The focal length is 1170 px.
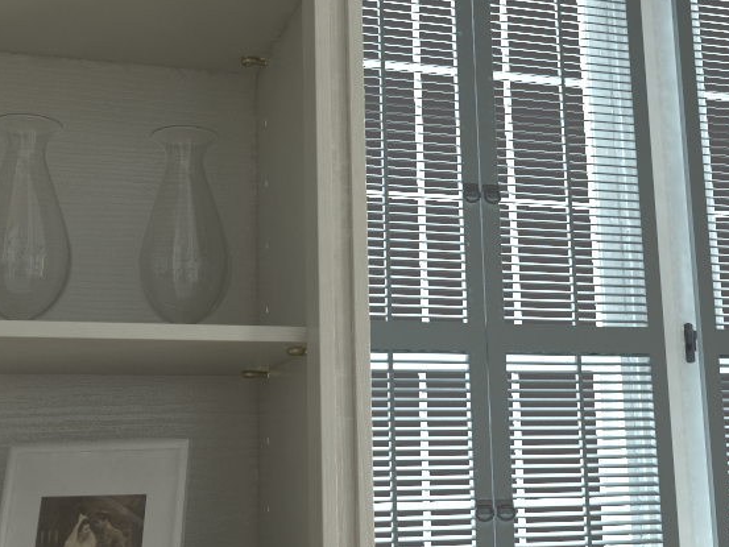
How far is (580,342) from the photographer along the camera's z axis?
2.54 m

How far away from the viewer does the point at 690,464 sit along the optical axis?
2.63m

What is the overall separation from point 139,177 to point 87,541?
19.3 inches

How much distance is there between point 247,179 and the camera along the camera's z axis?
1.55 metres

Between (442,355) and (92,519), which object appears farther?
(442,355)

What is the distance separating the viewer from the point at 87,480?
126 cm

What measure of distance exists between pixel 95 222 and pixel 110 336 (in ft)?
1.26

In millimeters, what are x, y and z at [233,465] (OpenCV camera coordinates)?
(-164, 242, 1472)

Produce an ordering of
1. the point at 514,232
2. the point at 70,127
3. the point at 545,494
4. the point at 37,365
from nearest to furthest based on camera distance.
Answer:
1. the point at 37,365
2. the point at 70,127
3. the point at 545,494
4. the point at 514,232

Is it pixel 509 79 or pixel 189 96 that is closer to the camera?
pixel 189 96

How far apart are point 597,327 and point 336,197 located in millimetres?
1495

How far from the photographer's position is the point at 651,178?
105 inches

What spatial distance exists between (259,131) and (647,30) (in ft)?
5.12

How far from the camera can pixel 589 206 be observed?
262cm

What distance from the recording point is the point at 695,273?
267 centimetres

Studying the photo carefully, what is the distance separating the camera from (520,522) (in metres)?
2.54

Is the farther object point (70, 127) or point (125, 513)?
point (70, 127)

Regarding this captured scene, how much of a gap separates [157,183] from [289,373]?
34 cm

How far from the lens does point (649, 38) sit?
2812 millimetres

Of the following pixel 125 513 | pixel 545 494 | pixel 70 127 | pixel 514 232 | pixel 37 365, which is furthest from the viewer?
pixel 514 232

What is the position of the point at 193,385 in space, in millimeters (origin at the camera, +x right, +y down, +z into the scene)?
(-216, 141, 1476)

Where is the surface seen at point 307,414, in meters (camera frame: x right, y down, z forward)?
(-0.06, 0.14, 1.17)

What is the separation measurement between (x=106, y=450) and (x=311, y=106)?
433 mm
